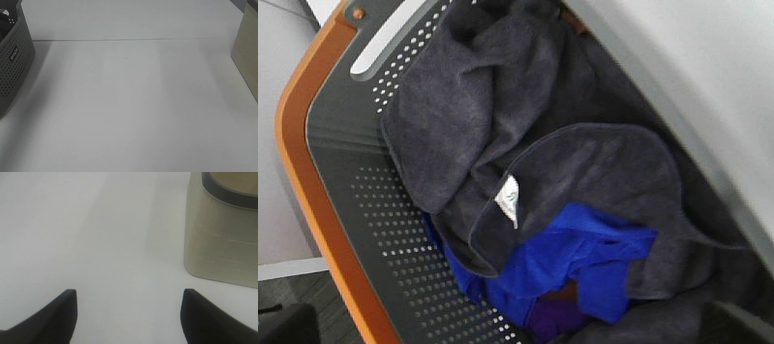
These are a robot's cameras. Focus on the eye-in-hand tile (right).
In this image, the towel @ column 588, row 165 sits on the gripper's right.
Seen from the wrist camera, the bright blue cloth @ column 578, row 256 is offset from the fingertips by 6.3 cm to the right.
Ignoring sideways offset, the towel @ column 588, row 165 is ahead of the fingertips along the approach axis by 28.0 cm.
